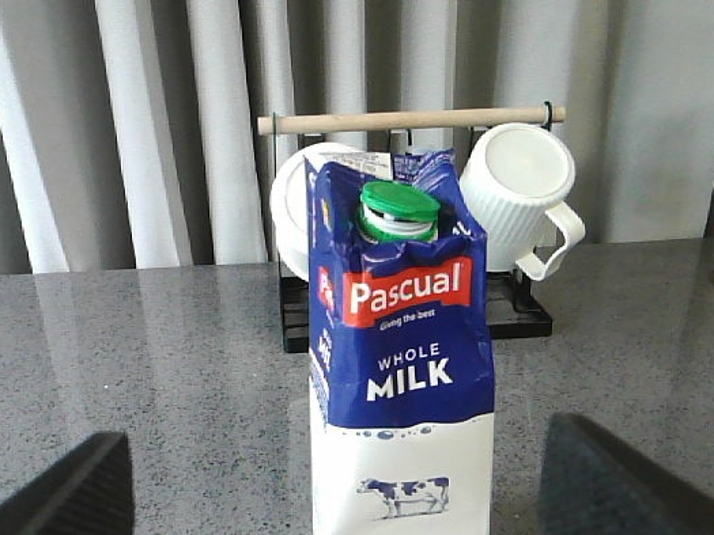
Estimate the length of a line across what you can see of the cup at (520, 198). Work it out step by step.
Physical size ≈ 12.6 cm
Opposite edges: (508, 123), (534, 280)
Size in the image = sqrt((534 - 508)^2 + (280 - 123)^2) = 159 px
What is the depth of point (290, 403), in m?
0.472
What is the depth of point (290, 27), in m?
0.634
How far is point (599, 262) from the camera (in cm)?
70.4
